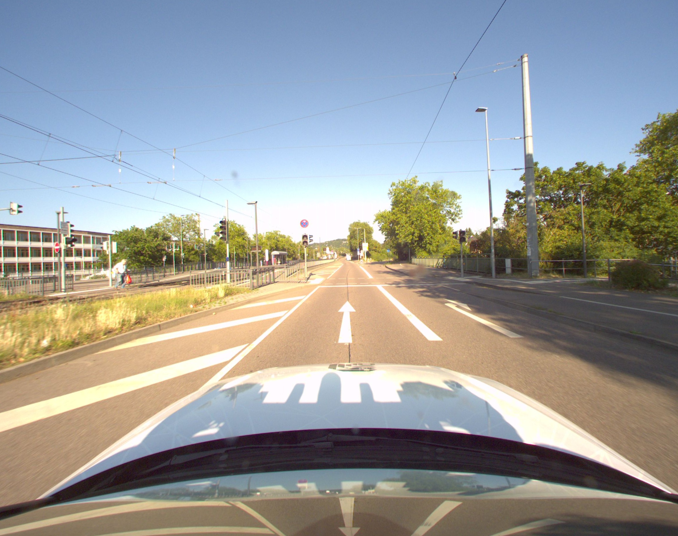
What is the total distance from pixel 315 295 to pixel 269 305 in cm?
263

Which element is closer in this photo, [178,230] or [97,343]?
[97,343]

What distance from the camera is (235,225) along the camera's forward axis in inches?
2874

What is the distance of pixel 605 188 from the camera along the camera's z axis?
1935cm

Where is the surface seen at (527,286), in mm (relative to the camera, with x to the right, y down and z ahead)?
(7714, 737, 11438)

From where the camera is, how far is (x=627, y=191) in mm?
20352

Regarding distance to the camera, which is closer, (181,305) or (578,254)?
(181,305)

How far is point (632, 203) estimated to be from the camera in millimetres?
21115

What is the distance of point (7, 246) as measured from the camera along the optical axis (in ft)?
245

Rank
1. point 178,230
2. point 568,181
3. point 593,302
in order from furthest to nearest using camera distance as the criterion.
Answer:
point 178,230 > point 568,181 > point 593,302

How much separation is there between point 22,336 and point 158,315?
2.31 m

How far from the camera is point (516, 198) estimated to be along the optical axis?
25.2 meters

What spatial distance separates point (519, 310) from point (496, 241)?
42.3ft

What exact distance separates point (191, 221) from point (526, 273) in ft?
185

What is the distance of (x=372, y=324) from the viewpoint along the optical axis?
6.55m

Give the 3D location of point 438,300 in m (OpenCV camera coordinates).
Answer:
(3.41, 1.09, 9.70)

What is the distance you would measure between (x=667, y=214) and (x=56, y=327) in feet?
96.0

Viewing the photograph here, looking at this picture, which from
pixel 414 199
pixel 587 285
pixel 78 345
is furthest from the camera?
pixel 414 199

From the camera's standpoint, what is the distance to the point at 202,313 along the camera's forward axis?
7.80 m

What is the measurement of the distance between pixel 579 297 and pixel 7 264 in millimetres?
112294

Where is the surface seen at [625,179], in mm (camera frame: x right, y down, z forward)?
(19260, -5852, 18242)

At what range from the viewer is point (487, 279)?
15342 mm

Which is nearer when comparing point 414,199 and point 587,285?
point 587,285
